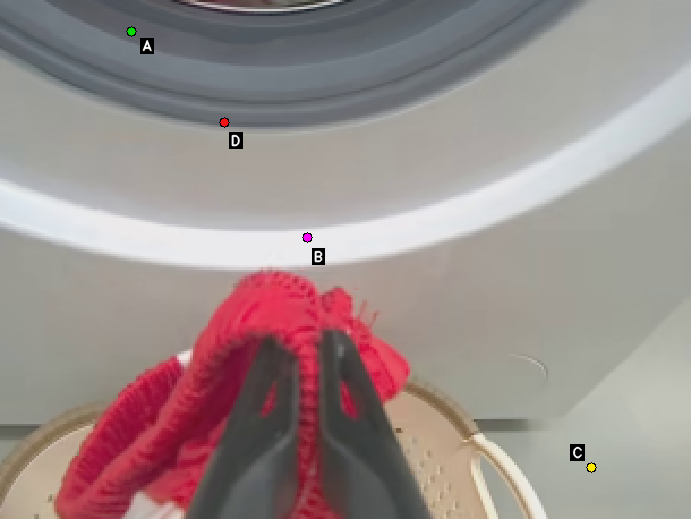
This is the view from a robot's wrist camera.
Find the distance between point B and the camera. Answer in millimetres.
Maybe 282 millimetres.
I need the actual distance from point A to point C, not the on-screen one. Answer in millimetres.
The distance is about 459 millimetres.
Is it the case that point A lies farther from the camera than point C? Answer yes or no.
no
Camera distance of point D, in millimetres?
237 millimetres, roughly.
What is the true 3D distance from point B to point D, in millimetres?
Roughly 73 millimetres.
